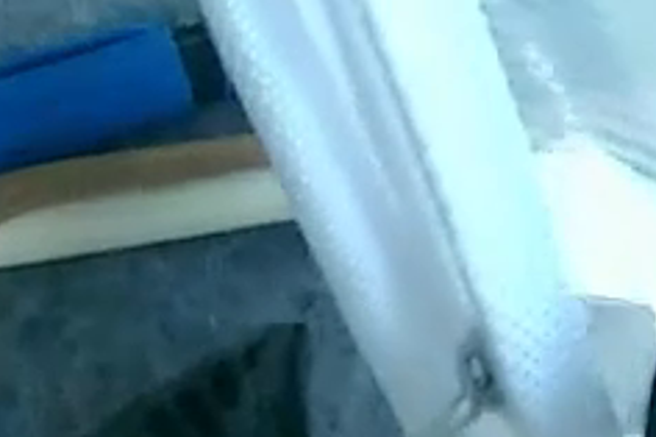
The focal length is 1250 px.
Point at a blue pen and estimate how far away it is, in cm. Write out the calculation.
Position in the image: (34, 112)
Edge pixels: (30, 55), (60, 156)
Size in the image = √((60 − 30)² + (156 − 55)²) = 105 px
Physical size ≈ 1.4 cm
Depth = focal length × physical size / size in the image = 1250 × 1.4 / 105 = 16.7 cm
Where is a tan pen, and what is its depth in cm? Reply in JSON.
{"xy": [87, 212], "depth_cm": 15.9}
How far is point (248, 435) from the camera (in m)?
0.108
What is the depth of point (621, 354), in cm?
17.0
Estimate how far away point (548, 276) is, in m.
0.120
